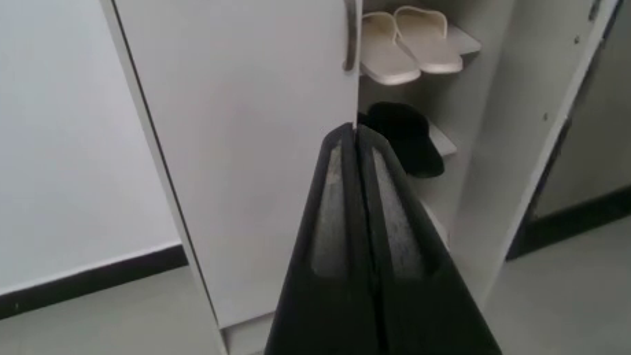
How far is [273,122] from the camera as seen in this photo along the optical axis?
0.553m

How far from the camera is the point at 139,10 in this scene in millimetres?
411

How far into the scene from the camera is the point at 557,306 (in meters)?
1.025

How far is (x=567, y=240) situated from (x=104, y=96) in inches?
43.51

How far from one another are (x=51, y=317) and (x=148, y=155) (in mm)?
454

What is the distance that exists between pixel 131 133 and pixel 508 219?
69.6 centimetres

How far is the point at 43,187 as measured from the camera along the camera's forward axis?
0.837m

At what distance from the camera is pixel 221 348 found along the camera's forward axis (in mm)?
884

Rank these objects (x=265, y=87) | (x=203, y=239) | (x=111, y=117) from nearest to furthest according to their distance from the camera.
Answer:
(x=265, y=87) → (x=203, y=239) → (x=111, y=117)

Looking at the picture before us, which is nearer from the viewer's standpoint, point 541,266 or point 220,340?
point 220,340

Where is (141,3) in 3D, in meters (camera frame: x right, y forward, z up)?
(-0.160, 0.409, 0.160)

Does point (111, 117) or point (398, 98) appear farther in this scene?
point (398, 98)

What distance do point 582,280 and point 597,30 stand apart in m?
0.744

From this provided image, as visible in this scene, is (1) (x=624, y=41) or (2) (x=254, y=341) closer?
(1) (x=624, y=41)

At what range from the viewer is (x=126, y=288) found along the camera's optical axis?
104.7 centimetres

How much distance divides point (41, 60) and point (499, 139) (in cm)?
73.7

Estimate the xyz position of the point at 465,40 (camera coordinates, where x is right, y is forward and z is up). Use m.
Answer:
(0.240, 0.711, 0.220)

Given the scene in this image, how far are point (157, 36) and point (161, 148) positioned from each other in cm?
13.6

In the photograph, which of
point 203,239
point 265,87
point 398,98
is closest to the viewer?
point 265,87

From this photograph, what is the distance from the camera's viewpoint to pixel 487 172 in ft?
2.573

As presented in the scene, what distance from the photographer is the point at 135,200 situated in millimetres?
928

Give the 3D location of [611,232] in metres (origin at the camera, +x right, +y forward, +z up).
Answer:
(0.763, 1.161, -0.141)

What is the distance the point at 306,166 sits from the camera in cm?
62.2
